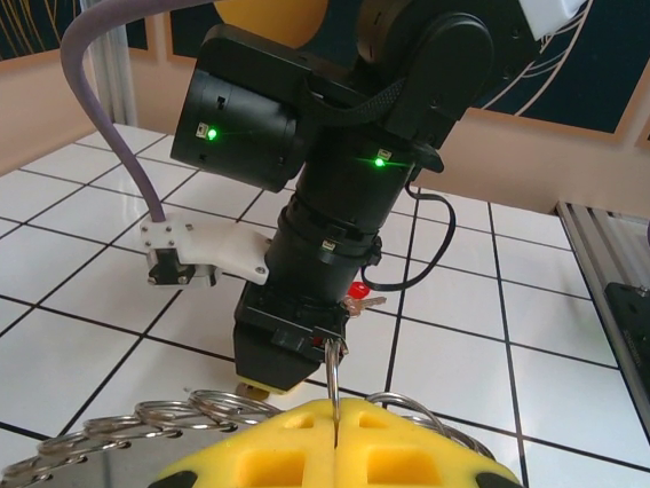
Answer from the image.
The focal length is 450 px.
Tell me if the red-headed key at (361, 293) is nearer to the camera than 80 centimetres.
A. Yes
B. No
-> A
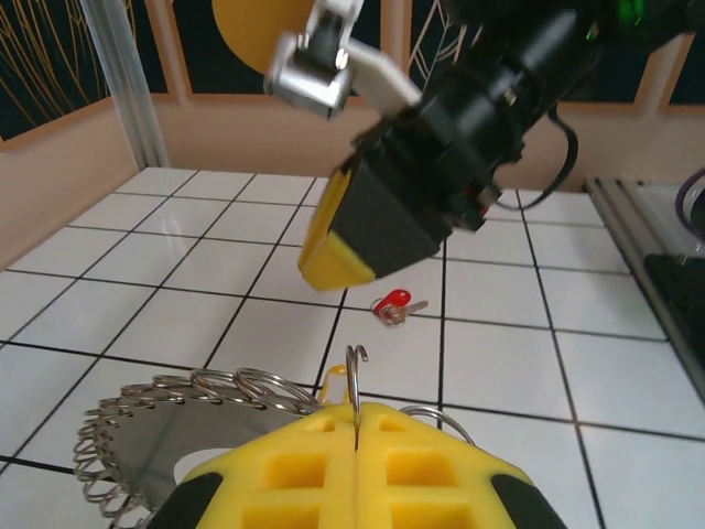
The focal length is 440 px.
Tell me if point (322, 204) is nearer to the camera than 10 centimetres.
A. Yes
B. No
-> B
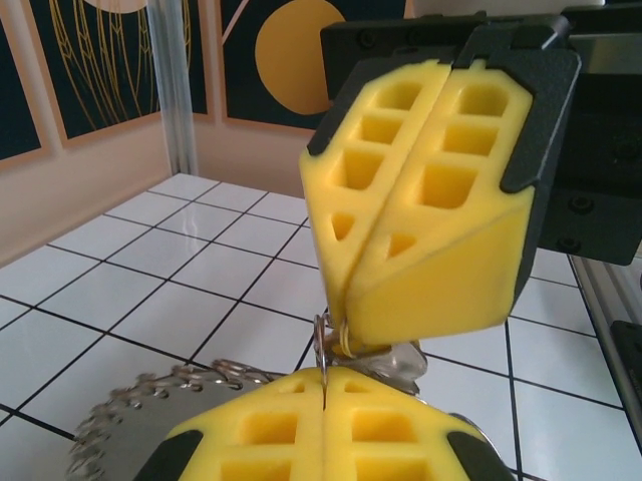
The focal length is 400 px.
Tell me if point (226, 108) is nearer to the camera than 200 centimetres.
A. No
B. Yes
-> B
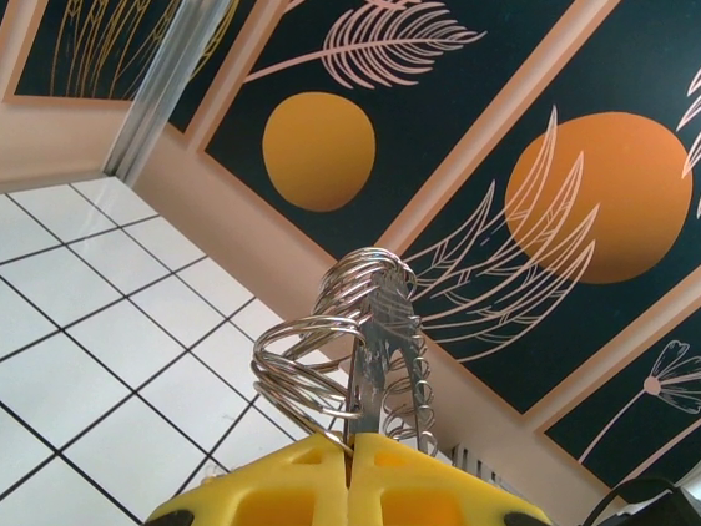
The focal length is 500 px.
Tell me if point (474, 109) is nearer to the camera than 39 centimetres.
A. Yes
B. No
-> B
